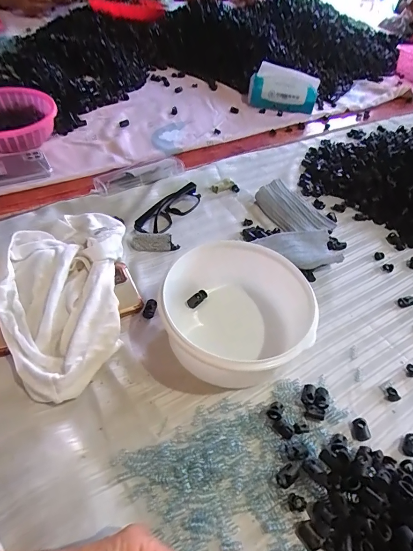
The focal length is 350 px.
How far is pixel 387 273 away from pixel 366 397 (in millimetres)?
208

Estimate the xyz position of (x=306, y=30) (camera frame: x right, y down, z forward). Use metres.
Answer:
(0.294, -0.723, 1.024)

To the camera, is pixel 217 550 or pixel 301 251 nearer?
pixel 217 550

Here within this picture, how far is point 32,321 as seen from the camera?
1.375 ft

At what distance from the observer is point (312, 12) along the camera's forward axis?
3.405 ft

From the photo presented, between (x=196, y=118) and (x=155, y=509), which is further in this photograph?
(x=196, y=118)

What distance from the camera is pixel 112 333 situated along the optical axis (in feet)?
1.23

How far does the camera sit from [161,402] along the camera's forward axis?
35.7cm

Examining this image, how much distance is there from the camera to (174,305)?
1.379 ft

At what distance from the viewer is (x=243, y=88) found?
39.14 inches

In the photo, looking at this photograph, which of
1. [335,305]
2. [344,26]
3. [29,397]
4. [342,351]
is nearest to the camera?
[29,397]

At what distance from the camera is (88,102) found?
100.1cm

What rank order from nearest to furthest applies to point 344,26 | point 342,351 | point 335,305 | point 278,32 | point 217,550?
point 217,550, point 342,351, point 335,305, point 278,32, point 344,26

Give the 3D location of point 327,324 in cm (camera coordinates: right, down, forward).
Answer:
(15.2, 6.2, 43.4)

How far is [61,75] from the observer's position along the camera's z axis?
89.1 cm

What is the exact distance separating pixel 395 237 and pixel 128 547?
1.768 ft

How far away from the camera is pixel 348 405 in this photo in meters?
0.37

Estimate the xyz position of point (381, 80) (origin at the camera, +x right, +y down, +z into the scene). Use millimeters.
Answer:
(541, -602, 1070)

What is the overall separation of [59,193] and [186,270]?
37.5cm

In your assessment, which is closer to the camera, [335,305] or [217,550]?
[217,550]

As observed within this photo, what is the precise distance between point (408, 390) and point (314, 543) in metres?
0.19

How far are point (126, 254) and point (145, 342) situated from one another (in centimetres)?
15.4

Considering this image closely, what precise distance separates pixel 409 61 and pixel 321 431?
4.088 ft
